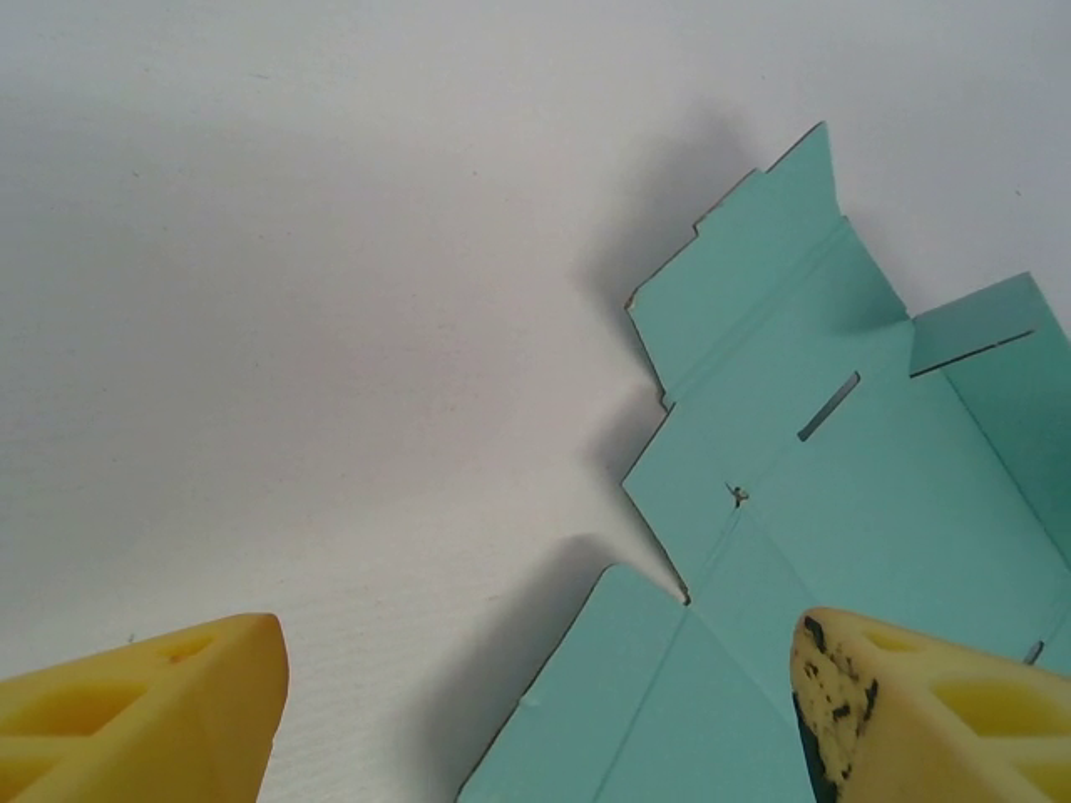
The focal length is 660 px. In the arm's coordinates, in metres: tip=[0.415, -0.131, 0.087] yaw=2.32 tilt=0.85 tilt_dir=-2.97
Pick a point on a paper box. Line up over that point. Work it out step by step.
Paper box: pixel (804, 485)
Where the gripper would land: (378, 608)
Gap right in the picture ≈ 0.149 m
Gap up in the picture ≈ 0.036 m
Picture right, in the arm's axes = (cos(yaw), sin(yaw)) = (cos(2.32), sin(2.32)) = (-0.681, 0.732)
Picture up, in the arm's axes = (-sin(yaw), cos(yaw)) = (-0.732, -0.681)
Move = gap right * picture right + gap up * picture up = 0.149 * (-0.681, 0.732) + 0.036 * (-0.732, -0.681) = (-0.128, 0.085) m
Target = tip + move = (0.415, -0.131) + (-0.128, 0.085) = (0.287, -0.046) m
Distance to move = sqrt((-0.128)^2 + 0.085^2) = 0.154 m
Lined up before the move (within 0.02 m)? 0.154 >= 0.02, so no
